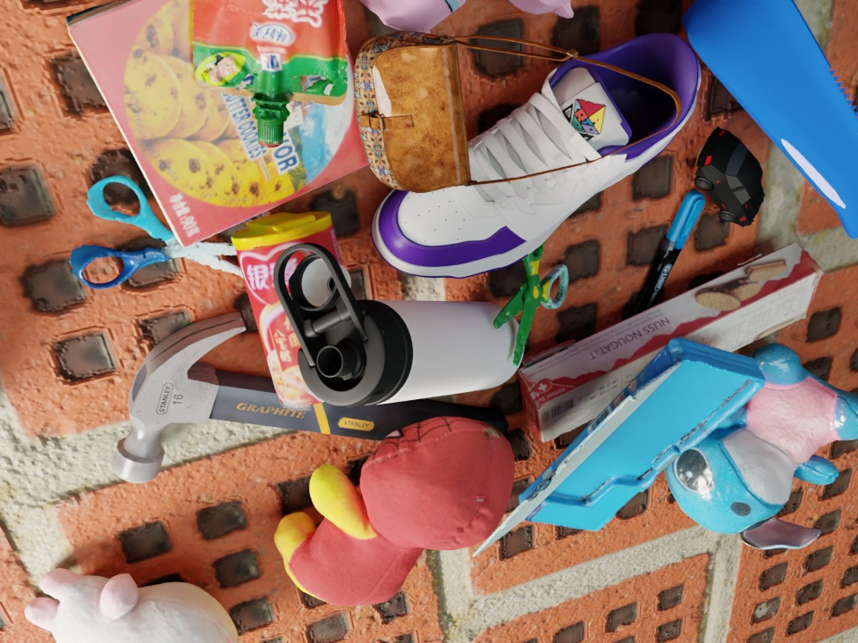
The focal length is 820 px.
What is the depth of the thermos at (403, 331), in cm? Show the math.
Edges: (275, 284), (518, 368)
Real span parallel to the image plane ≈ 17.5 cm
Apparent span = √((518 − 275)² + (368 − 284)²) = 257 px
Distance from the camera = focal length × real span ÷ apparent span = 820 × 17.5 ÷ 257 = 55.8 cm
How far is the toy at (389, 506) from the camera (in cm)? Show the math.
Edges: (283, 564), (514, 458)
Real span parallel to the image plane ≈ 20.1 cm
Apparent span = √((514 − 283)² + (564 − 458)²) = 254 px
Distance from the camera = focal length × real span ÷ apparent span = 820 × 20.1 ÷ 254 = 64.9 cm
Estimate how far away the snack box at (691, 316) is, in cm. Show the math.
Edges: (526, 411), (822, 271)
Real span parallel to the image plane ≈ 28.5 cm
Apparent span = √((822 − 526)² + (411 − 271)²) = 327 px
Distance from the camera = focal length × real span ÷ apparent span = 820 × 28.5 ÷ 327 = 71.5 cm
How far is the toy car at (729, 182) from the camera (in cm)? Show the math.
Edges: (729, 130), (729, 222)
Real span parallel to the image plane ≈ 7.3 cm
Apparent span = 222 − 130 = 92 px
Distance from the camera = focal length × real span ÷ apparent span = 820 × 7.3 ÷ 92 = 65.1 cm
